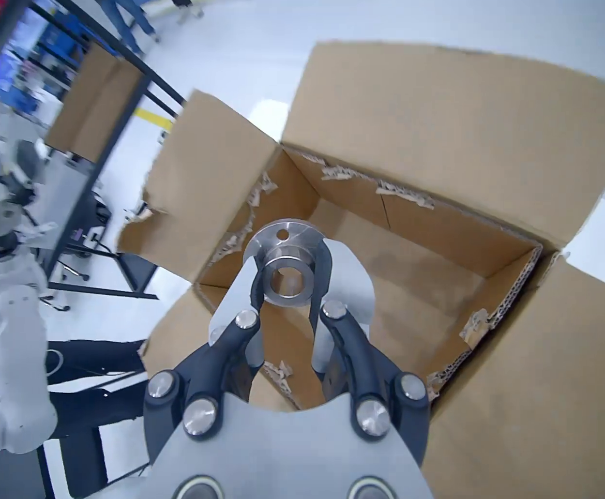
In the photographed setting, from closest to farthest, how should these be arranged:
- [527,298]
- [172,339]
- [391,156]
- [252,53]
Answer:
[527,298] < [391,156] < [172,339] < [252,53]

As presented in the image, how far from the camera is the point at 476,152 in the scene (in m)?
0.186

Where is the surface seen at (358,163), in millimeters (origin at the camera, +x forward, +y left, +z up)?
(245, -59, 90)

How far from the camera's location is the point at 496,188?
17.8 cm

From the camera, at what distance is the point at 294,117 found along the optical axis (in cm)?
29.5

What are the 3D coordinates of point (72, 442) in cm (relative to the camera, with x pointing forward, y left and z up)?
(90.1, 97.4, -82.1)

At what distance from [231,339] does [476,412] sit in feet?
0.636

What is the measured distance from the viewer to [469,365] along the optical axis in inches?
7.40

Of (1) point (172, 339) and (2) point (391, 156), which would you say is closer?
(2) point (391, 156)

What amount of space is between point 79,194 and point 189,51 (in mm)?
2417

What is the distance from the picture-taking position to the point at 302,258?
124 millimetres

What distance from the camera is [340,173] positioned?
27.6cm

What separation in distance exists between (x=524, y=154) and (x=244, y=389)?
0.240 metres

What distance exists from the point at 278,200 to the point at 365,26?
1.638 m

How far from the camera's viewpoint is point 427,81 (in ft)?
0.674

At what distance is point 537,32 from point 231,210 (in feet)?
5.295

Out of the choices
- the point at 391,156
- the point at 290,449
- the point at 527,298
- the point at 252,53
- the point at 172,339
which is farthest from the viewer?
the point at 252,53

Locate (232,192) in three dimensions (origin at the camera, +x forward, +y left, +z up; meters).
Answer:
(0.321, 0.097, 0.077)

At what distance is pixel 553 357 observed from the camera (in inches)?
5.92

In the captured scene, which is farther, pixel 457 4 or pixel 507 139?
pixel 457 4

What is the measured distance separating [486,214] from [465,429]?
161mm

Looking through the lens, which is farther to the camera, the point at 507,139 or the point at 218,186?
the point at 218,186

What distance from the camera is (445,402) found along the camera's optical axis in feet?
0.592
